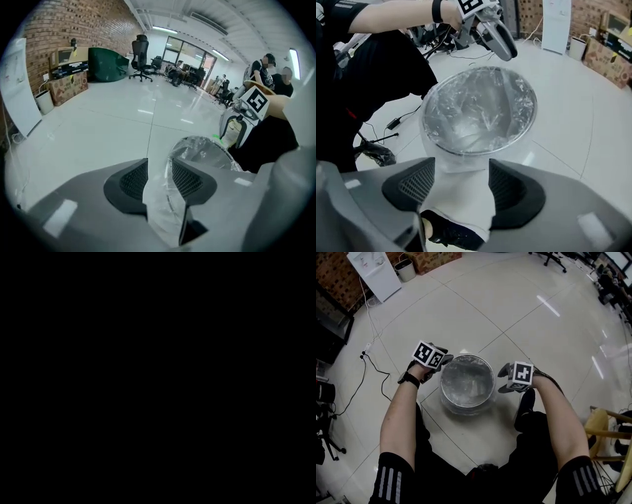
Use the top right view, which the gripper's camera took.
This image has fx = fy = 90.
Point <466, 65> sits 87.7 centimeters from the camera.
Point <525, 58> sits 74.8 centimeters from the camera.
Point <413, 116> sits 64.2 centimeters from the camera.
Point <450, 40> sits 122.4 centimeters from the camera.
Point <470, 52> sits 106.8 centimeters from the camera.
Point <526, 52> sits 80.9 centimeters from the camera.
